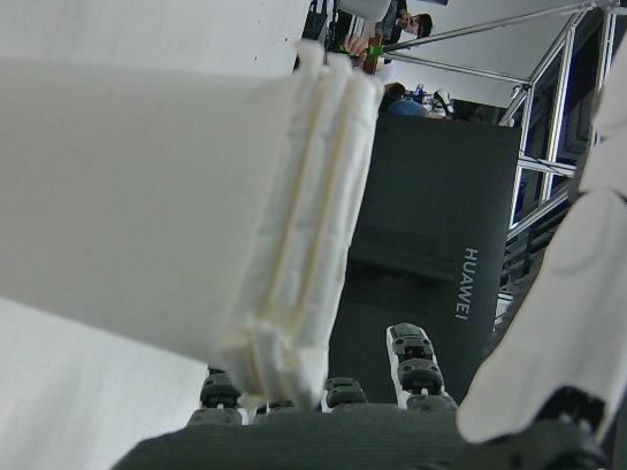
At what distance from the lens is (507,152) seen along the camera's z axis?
816mm

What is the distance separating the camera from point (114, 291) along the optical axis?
0.10 m

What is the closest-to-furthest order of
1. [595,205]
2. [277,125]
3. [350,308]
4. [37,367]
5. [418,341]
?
[595,205]
[277,125]
[418,341]
[37,367]
[350,308]

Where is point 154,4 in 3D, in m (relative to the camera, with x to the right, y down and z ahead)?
(-0.075, -0.109, 0.254)

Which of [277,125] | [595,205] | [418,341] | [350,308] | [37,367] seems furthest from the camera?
[350,308]

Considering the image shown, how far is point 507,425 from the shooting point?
0.245 feet

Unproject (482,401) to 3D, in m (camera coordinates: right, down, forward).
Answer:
(0.025, 0.025, 0.080)

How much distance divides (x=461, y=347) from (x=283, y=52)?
0.46 meters

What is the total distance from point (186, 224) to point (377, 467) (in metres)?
0.05

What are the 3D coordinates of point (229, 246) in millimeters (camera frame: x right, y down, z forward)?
(-15, 2, 93)

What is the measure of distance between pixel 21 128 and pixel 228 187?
4.4cm

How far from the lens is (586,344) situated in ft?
0.23

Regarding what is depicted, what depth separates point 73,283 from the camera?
10.5 cm

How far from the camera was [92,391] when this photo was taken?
275 millimetres

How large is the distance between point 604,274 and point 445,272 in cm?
66.2

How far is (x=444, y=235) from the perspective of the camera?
2.580 ft

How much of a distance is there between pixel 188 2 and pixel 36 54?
0.435 feet

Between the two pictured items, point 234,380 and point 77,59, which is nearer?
point 234,380

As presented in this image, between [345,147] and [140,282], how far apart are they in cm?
4.5

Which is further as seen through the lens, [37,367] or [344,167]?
[37,367]

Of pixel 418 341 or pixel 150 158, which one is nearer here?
pixel 150 158

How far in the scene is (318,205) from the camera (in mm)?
93

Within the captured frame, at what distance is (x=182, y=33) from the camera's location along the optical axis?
293 millimetres
